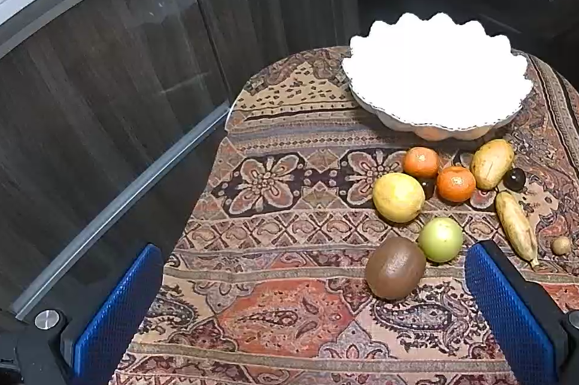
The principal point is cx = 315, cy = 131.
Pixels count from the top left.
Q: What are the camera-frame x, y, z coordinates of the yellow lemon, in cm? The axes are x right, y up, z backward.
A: [9.2, -6.3, -38.7]
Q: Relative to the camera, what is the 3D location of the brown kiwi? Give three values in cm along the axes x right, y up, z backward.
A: [7.6, -12.3, -32.8]
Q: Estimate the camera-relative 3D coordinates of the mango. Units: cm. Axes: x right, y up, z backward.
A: [22.0, -3.1, -42.0]
